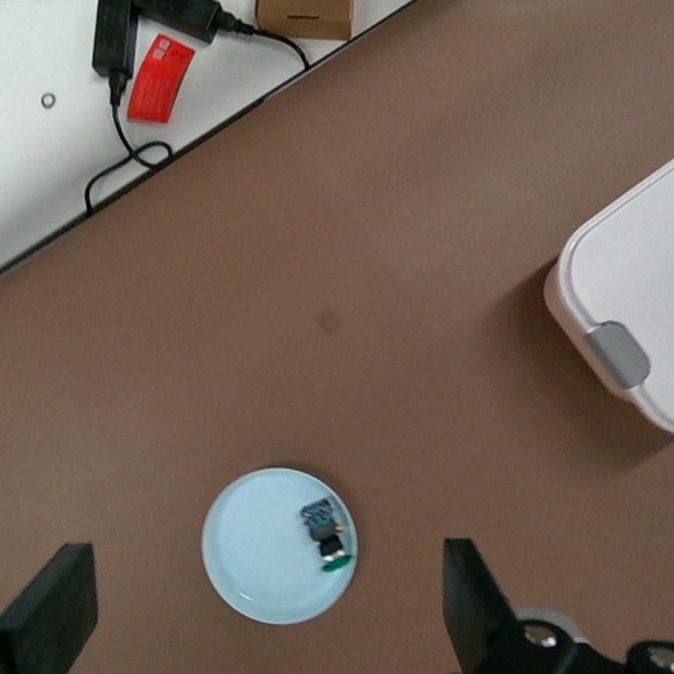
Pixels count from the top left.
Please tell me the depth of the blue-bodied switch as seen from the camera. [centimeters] around 68.3 centimeters
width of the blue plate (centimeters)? around 18.6 centimeters
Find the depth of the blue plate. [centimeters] around 71.4 centimeters
